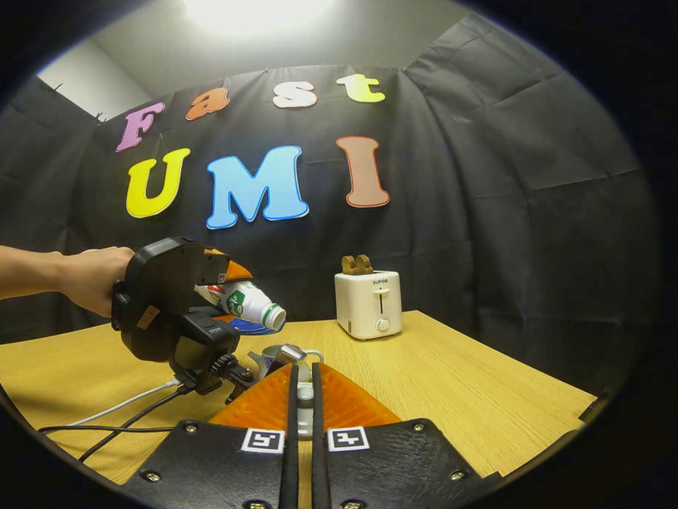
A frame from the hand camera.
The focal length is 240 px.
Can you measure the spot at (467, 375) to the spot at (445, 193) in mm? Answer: 641
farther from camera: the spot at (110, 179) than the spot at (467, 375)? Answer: Yep
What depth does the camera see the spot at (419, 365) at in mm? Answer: 332
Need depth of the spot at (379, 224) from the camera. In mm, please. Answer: 771
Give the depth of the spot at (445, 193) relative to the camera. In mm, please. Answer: 717
